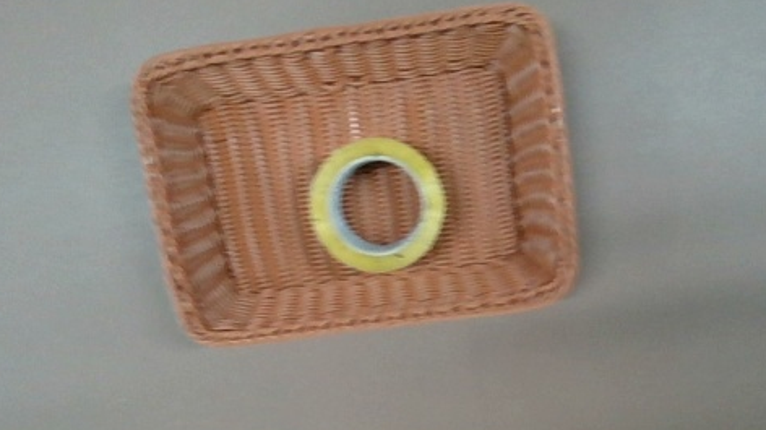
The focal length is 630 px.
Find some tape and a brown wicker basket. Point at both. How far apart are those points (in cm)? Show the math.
Tape: pixel (372, 258), depth ≈ 53.9 cm
Brown wicker basket: pixel (239, 120), depth ≈ 56.4 cm
Difference across the image ≈ 17.5 cm
Depth difference = 56.4 − 53.9 = 2.5 cm
Total distance = √(difference across the image² + depth difference²) = √(17.5² + 2.5²) = 17.7 cm
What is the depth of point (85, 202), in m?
0.59
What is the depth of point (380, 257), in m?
0.54
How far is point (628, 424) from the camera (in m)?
0.62
